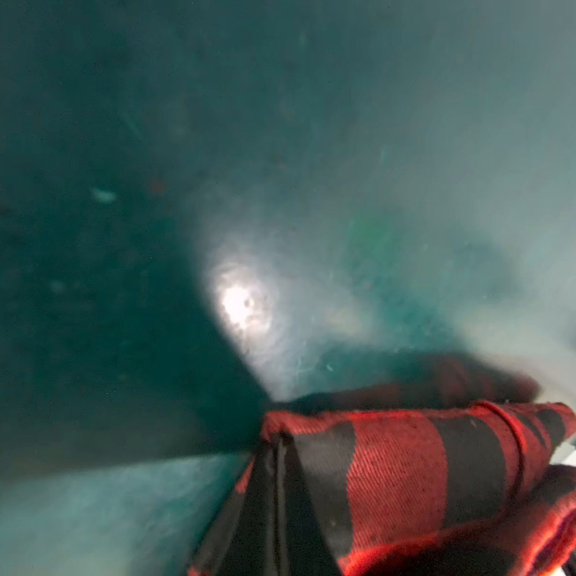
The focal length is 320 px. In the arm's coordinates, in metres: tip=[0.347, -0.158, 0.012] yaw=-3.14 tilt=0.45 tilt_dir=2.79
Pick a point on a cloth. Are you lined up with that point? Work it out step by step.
Cloth: at (386, 490)
Where the gripper would land: (266, 451)
Offset right in the picture: about 0.027 m
Offset up in the picture: about -0.002 m
Picture right, in the arm's axes = (cos(yaw), sin(yaw)) = (cos(-3.14), sin(-3.14)) = (-1.000, -0.002)
Picture up, in the arm's axes = (-sin(yaw), cos(yaw)) = (0.002, -1.000)
Move = offset right * picture right + offset up * picture up = 0.027 * (-1.000, -0.002) + (-0.002) * (0.002, -1.000) = (-0.027, 0.002) m
New position = tip + move = (0.347, -0.158) + (-0.027, 0.002) = (0.320, -0.156) m
Distance to move = sqrt((-0.027)^2 + 0.002^2) = 0.027 m
Lined up (within 0.02 m)? 0.027 >= 0.02, so no
